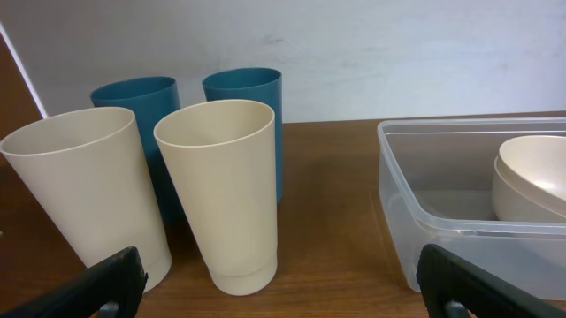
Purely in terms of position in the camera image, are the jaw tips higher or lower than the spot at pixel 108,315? higher
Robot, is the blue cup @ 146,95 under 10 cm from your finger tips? nope
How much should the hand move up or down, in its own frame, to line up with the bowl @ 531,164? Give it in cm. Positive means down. 8.2
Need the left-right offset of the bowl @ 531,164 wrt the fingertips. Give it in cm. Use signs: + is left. -29.7
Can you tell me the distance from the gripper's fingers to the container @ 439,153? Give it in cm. 33.6
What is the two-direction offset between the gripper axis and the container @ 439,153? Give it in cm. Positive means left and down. [-19.7, 8.0]
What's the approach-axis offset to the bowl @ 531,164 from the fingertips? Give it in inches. 9.1
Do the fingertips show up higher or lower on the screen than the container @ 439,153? lower
